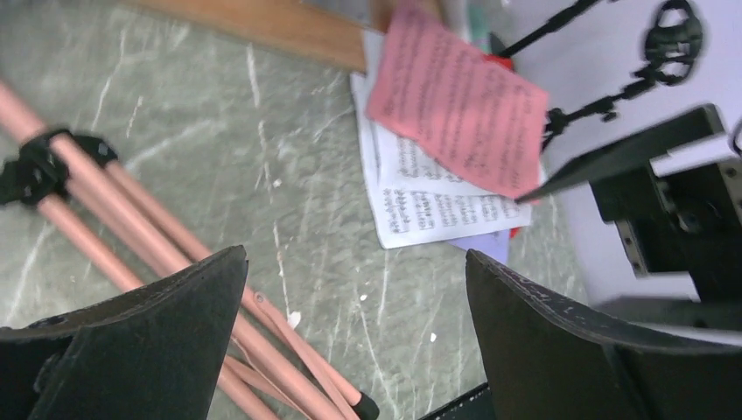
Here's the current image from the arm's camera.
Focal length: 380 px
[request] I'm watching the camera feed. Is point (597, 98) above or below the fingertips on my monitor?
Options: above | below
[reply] above
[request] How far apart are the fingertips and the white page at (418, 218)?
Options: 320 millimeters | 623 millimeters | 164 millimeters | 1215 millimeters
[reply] 320 millimeters
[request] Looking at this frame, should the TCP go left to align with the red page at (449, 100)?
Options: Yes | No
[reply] No
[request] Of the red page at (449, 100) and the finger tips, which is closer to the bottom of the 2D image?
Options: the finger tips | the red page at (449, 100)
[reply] the finger tips
